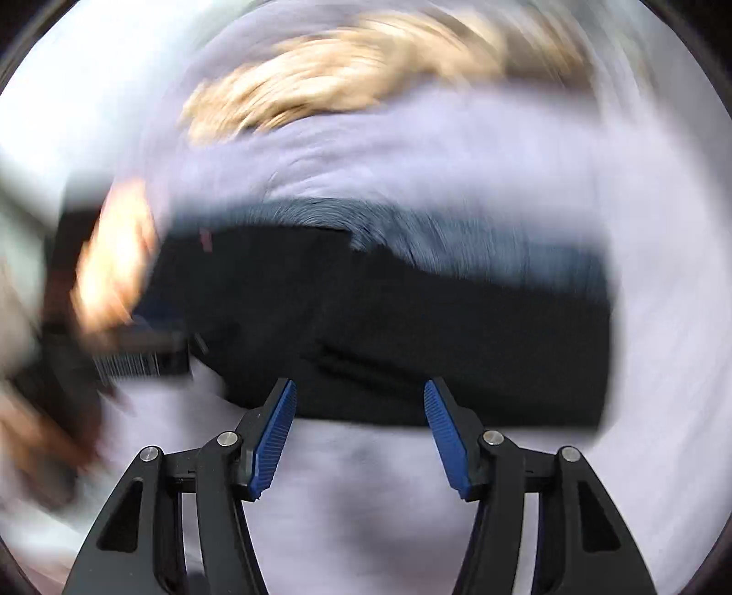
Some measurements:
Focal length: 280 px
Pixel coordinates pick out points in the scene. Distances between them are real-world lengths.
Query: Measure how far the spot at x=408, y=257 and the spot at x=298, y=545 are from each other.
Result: 25.8cm
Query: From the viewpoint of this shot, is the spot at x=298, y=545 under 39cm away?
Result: yes
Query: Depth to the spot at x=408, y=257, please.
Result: 22.9cm
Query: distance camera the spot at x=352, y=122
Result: 34.8cm
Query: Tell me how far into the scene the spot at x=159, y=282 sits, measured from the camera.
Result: 33.4cm
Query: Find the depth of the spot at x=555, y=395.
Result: 15.6cm
